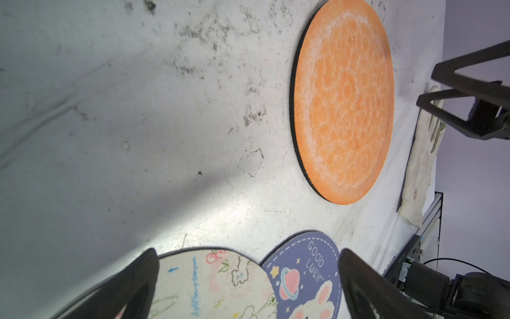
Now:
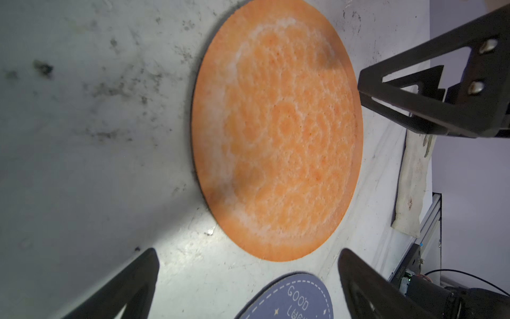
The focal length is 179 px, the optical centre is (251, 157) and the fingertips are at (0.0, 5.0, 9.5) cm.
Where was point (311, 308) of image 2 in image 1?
[325, 267]
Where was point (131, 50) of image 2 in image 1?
[209, 2]
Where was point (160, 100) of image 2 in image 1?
[226, 49]
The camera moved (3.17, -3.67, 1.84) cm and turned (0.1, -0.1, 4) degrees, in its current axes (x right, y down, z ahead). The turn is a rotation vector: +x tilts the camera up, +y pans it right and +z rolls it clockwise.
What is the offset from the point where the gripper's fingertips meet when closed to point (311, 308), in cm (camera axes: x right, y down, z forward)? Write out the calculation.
In image 1: (325, 267)
Lens distortion: small
Corrected for the turn = (325, 267) rotated by (-0.1, 0.1, -4) degrees = (333, 262)
Shift in y = 262 − 308 = -46 px
Pixels from centre = 262 − 157 = 105 px
Depth = (focal length × move down − pixels from centre × move ahead) / shift = (179 × (-3.67) − 105 × 1.84) / (-46) = (-656.93 − 193.2) / (-46) = -850.13 / (-46) = 18.5 cm
Right of the camera ≈ 6.1 cm
Down from the camera ≈ 14.7 cm
From the fingertips = (right, down, depth) − fingertips = (6.1, 14.7, 18.5) − (0.0, 5.0, 9.5) = (6.1, 9.7, 9.0) cm
Between the fingers? no
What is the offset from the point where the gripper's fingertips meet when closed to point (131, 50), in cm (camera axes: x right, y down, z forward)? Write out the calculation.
In image 1: (209, 2)
Lens distortion: small
Corrected for the turn = (209, 2) rotated by (-0.1, 0.1, -4) degrees = (199, 6)
Shift in x = 199 − 131 = 68 px
Pixels from centre = 199 − 251 = -52 px
Depth = (focal length × move right − pixels from centre × move ahead) / shift = (179 × 3.17 − (-52) × 1.84) / 68 = (567.43 − (-95.68)) / 68 = 663.11 / 68 = 9.8 cm
Right of the camera ≈ -6.6 cm
Down from the camera ≈ -5.4 cm
From the fingertips = (right, down, depth) − fingertips = (-6.6, -5.4, 9.8) − (0.0, 5.0, 9.5) = (-6.6, -10.4, 0.3) cm
Between the fingers? no
